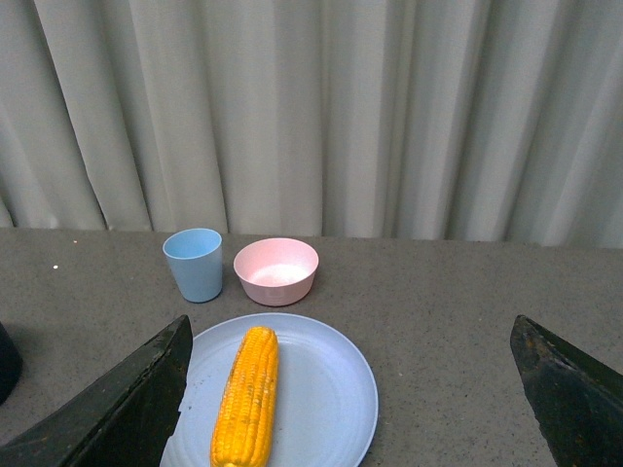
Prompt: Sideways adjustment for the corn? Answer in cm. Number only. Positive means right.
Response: -6.5

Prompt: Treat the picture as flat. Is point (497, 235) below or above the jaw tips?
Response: Above.

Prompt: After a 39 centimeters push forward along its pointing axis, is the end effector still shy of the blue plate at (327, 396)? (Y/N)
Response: N.

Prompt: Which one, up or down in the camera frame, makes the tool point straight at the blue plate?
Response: down

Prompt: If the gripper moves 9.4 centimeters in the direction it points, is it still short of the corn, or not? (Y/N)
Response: Y.

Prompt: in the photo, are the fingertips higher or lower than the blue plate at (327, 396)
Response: Higher.

